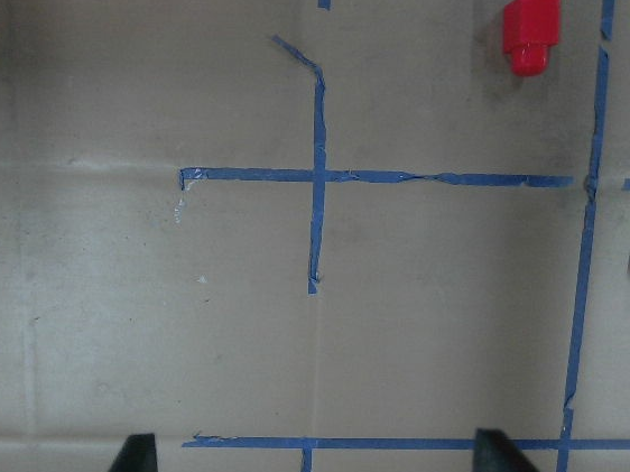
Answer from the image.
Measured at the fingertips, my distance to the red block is 15.3 inches.
